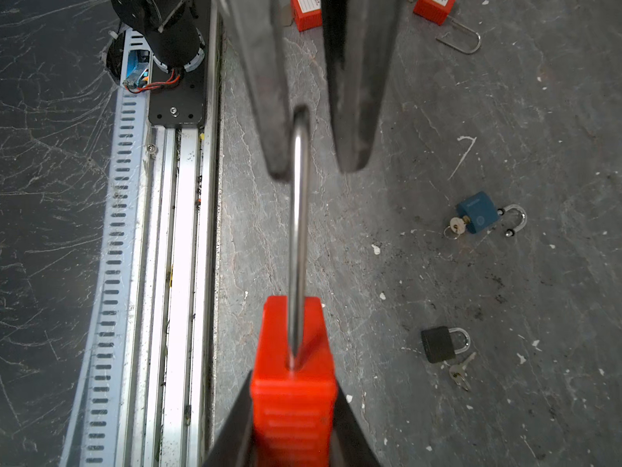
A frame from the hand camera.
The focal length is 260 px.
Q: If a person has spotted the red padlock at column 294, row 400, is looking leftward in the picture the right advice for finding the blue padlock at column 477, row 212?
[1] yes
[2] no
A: 2
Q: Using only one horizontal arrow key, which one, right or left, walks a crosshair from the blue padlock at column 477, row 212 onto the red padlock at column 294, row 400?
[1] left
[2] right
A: 1
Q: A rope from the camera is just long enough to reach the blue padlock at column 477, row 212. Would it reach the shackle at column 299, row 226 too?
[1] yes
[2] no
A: 1
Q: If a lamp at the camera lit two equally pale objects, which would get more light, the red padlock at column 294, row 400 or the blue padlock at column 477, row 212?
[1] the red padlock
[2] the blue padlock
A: 1
